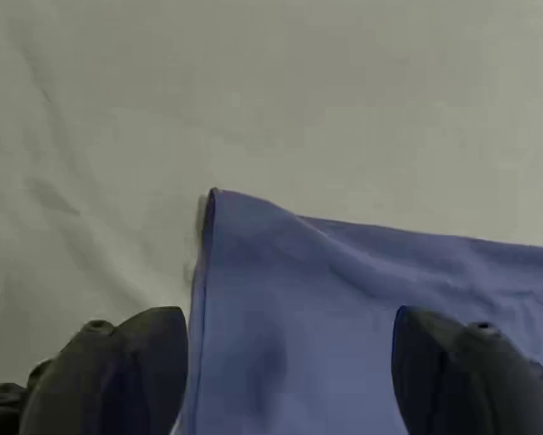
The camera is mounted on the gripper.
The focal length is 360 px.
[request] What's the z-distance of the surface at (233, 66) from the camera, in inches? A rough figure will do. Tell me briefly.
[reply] 9 in.
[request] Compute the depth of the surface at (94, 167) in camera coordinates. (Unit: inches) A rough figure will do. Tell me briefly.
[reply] It's 7 in away.
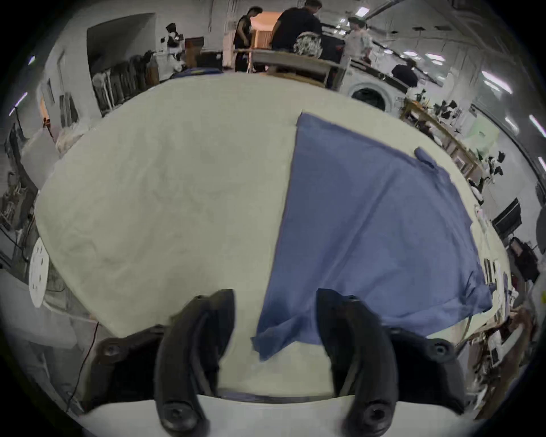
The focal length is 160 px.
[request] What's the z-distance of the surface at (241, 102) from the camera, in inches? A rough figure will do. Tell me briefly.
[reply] 14 in.
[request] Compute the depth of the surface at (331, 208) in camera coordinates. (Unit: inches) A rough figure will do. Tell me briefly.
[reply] It's 9 in away.
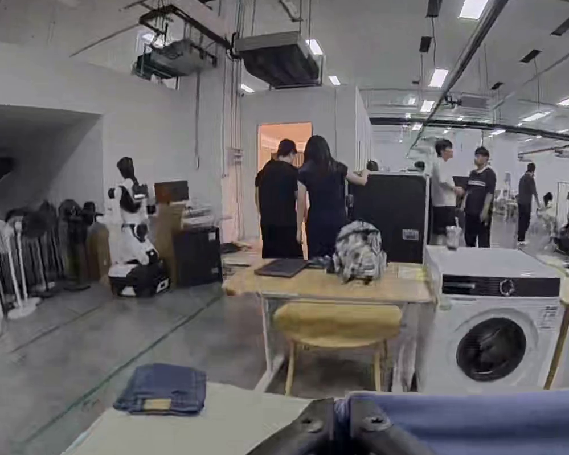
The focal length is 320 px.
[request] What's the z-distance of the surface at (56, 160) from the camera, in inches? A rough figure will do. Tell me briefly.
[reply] 183 in.
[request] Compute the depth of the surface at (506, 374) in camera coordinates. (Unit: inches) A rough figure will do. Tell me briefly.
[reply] It's 46 in away.
